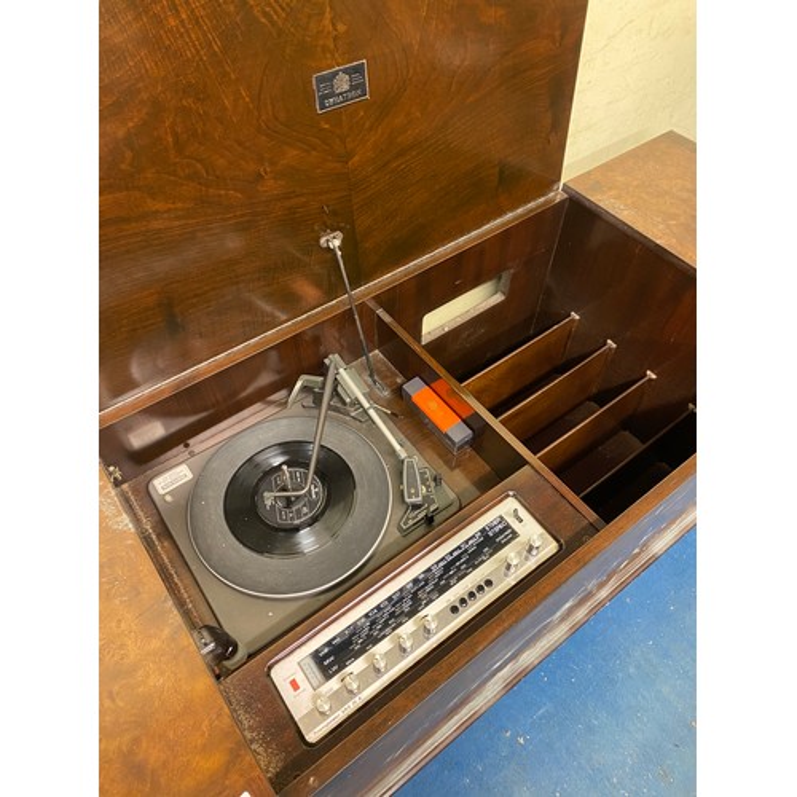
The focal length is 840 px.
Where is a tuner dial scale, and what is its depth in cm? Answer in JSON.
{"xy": [410, 616], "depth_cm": 97.2}
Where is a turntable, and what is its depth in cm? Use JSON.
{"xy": [297, 512], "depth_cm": 108.0}
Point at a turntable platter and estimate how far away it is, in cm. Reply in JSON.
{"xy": [284, 523], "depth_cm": 107.1}
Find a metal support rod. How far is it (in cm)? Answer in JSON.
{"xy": [338, 255], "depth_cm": 113.8}
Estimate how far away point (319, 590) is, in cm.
101.7
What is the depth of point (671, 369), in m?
1.42
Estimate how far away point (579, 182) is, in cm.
140.9
